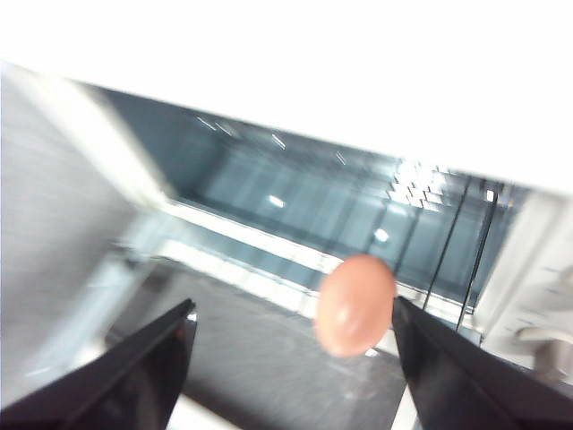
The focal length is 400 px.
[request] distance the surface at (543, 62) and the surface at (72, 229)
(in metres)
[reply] 0.426 meters
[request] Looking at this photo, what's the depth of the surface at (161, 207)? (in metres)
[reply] 0.351 meters
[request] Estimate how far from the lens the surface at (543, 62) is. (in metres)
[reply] 0.146 meters
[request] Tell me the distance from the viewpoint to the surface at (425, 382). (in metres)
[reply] 0.098 meters
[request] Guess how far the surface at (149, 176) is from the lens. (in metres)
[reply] 0.332 meters
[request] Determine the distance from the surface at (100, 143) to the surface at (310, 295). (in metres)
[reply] 0.197 meters
